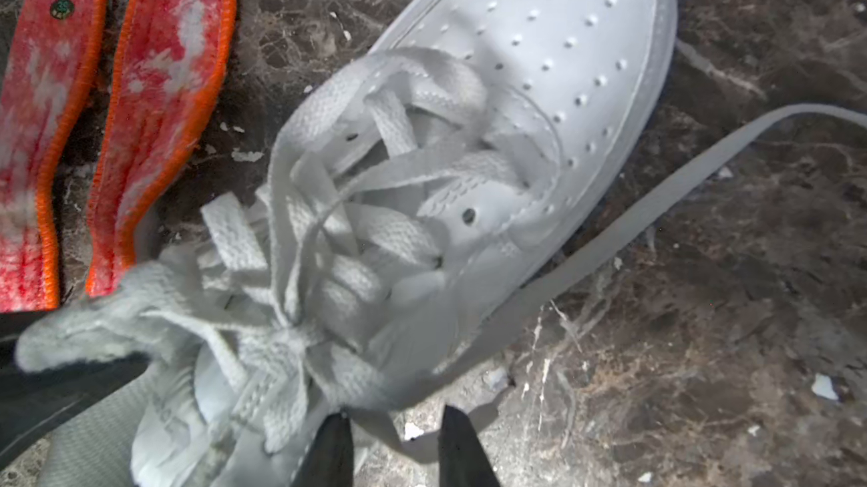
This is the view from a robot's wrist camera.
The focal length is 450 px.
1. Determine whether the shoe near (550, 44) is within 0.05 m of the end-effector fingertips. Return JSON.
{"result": false}
